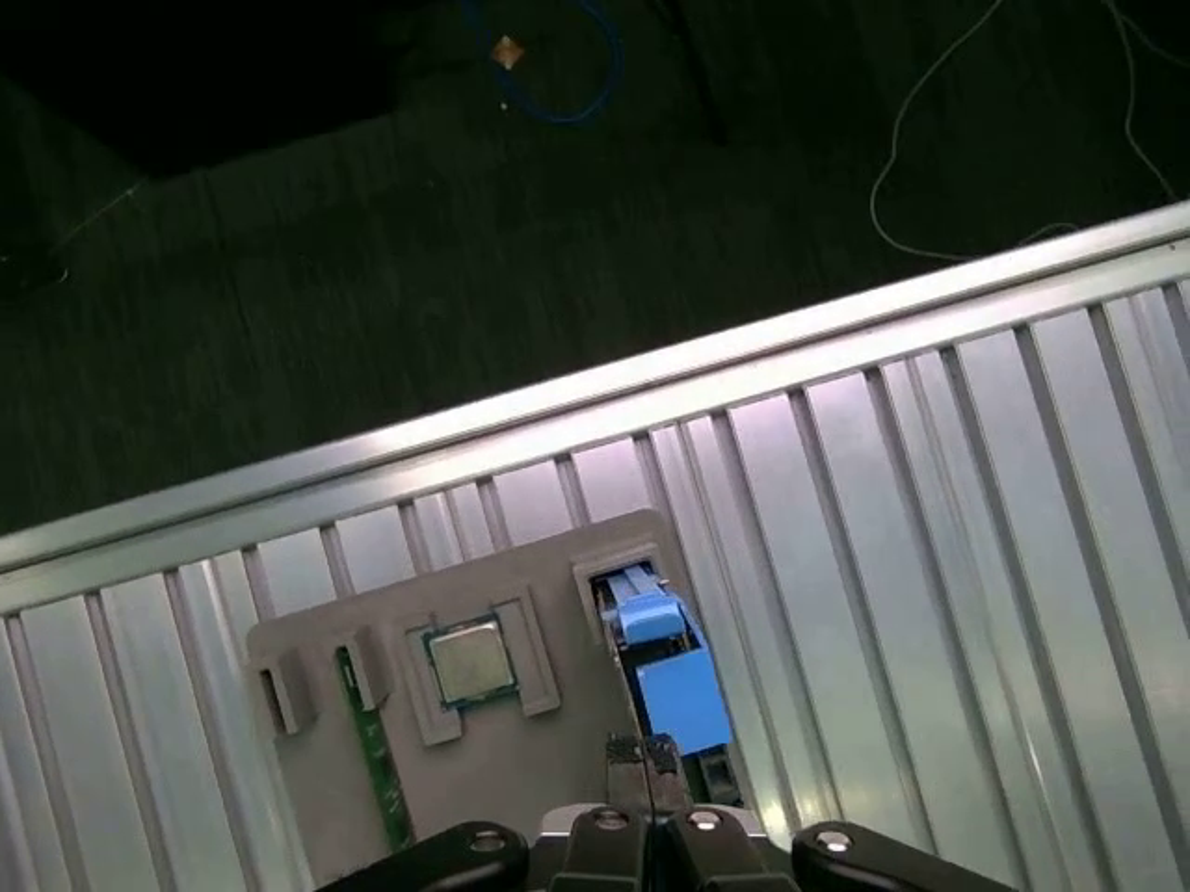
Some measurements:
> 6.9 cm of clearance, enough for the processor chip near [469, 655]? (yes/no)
Yes.
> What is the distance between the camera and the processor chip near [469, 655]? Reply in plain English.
33.4 cm or so.
